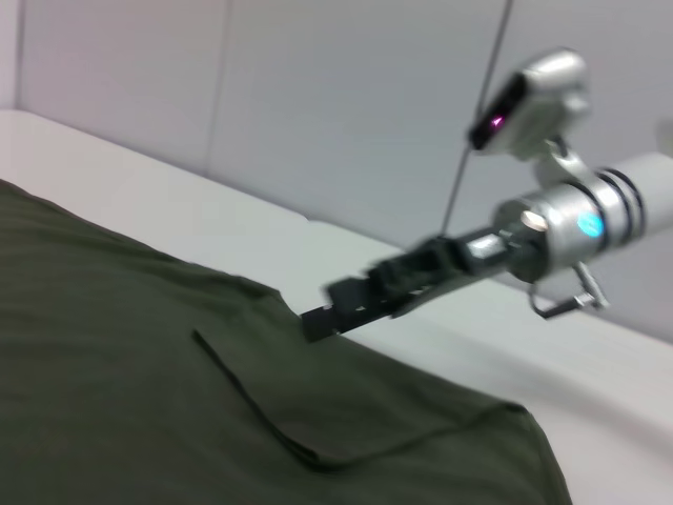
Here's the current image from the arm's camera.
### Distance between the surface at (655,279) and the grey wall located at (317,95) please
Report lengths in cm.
46.2 cm

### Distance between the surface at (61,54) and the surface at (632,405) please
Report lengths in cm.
92.6 cm

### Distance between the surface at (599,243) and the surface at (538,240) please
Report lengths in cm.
4.8 cm

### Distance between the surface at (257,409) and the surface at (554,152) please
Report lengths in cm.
27.6 cm

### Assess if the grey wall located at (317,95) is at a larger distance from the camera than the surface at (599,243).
Yep

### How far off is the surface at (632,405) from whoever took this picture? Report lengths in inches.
22.2 in

